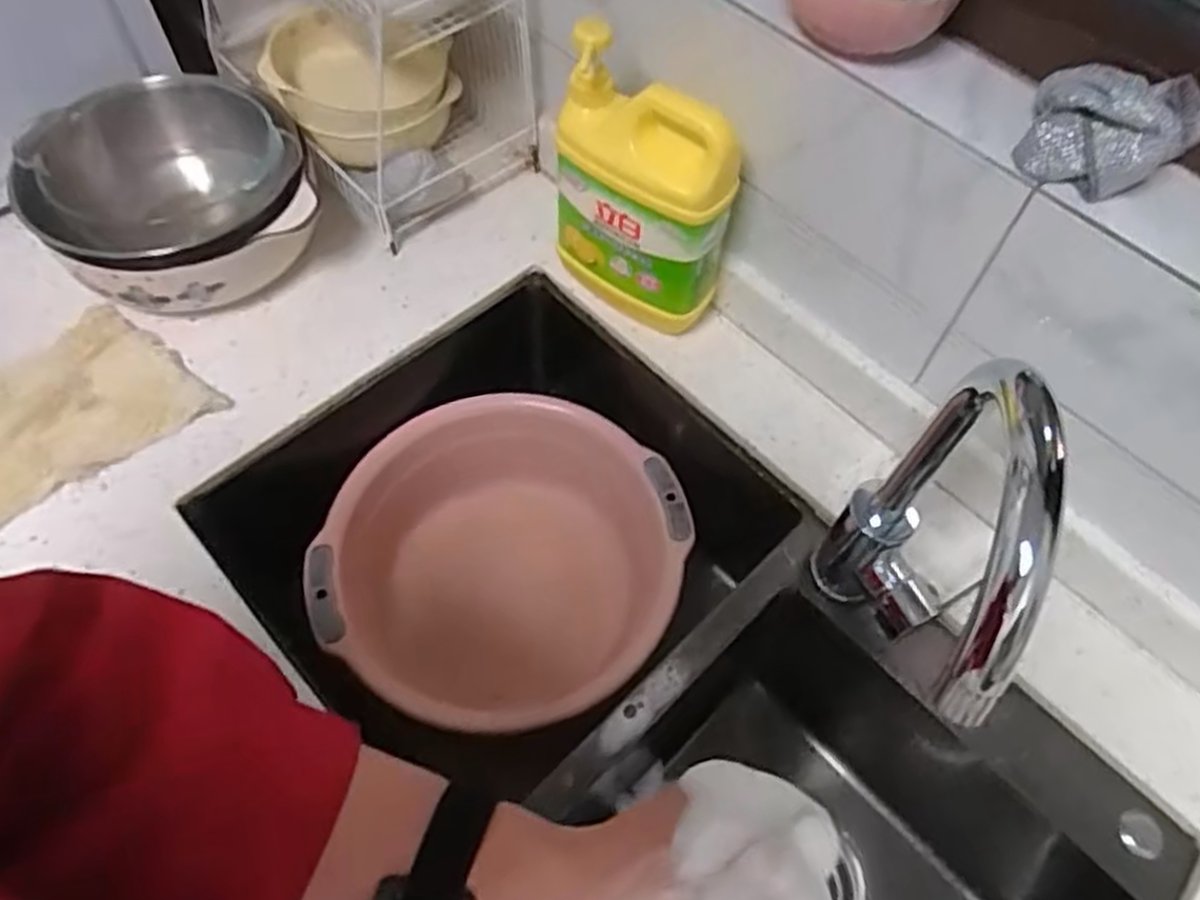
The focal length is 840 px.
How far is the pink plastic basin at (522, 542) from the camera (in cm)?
79.2
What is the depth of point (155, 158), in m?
0.69
